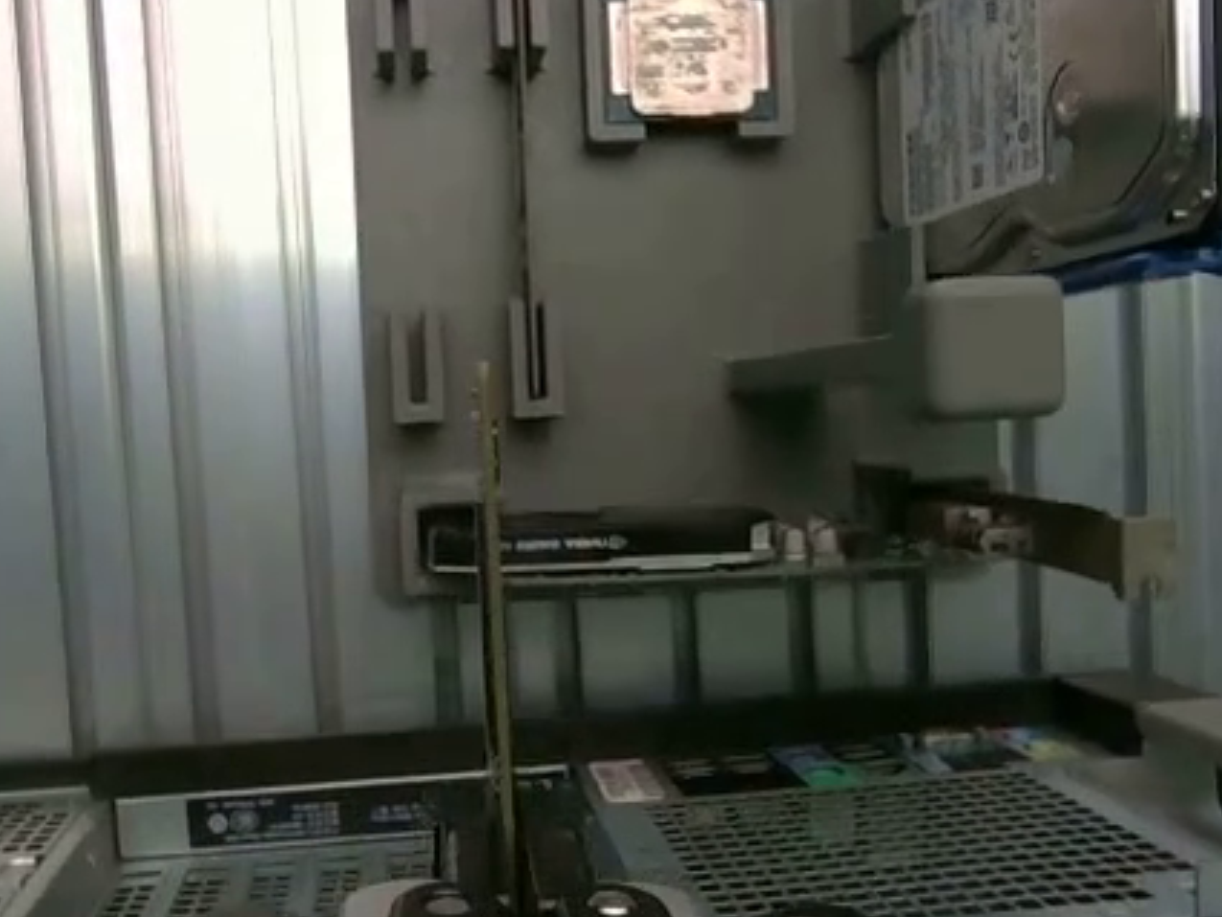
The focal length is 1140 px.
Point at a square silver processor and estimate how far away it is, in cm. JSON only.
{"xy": [685, 33], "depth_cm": 34.6}
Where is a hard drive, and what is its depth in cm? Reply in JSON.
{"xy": [1045, 81], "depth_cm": 26.6}
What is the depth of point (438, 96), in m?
0.357
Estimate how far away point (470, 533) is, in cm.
29.9
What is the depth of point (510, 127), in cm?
35.7
